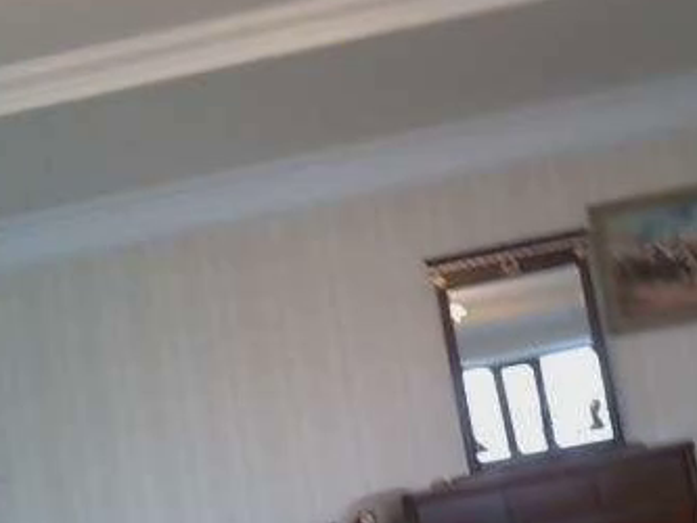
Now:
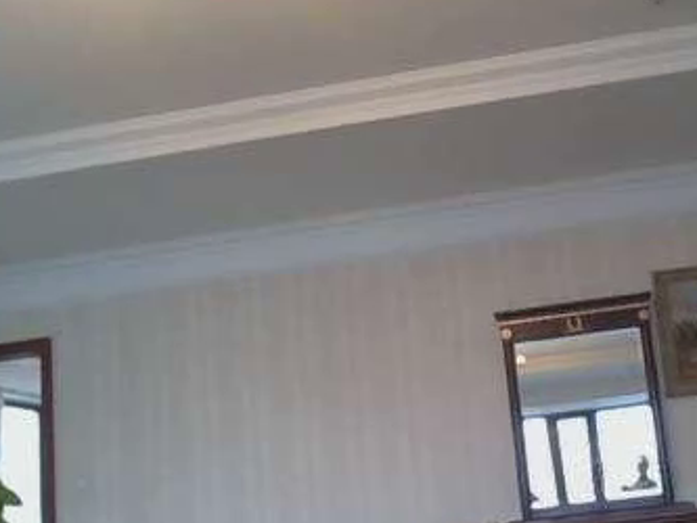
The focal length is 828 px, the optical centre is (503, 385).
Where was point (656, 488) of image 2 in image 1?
[606, 432]
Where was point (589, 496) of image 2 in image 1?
[539, 445]
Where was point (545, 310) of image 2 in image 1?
[478, 253]
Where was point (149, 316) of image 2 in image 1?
[55, 289]
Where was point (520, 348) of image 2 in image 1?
[455, 295]
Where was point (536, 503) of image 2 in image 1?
[484, 456]
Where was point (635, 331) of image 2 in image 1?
[573, 270]
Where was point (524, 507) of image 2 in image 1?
[470, 461]
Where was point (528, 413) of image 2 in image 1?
[468, 363]
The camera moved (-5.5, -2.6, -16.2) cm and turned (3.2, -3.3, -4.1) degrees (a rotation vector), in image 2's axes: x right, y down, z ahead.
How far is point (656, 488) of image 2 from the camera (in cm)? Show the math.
In image 1: (606, 432)
Lens distortion: small
Without the rotation = (606, 432) rotated by (-3.2, 3.3, 4.1) degrees = (650, 488)
Parallax in x = 650 - 656 = -6 px, too small to triangulate
Depth by eye ≈ 382.9 cm
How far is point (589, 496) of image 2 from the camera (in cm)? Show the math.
In image 1: (539, 445)
Lens distortion: small
Without the rotation = (539, 445) rotated by (-3.2, 3.3, 4.1) degrees = (581, 496)
Parallax in x = 581 - 589 = -8 px, too small to triangulate
Depth by eye ≈ 385.0 cm
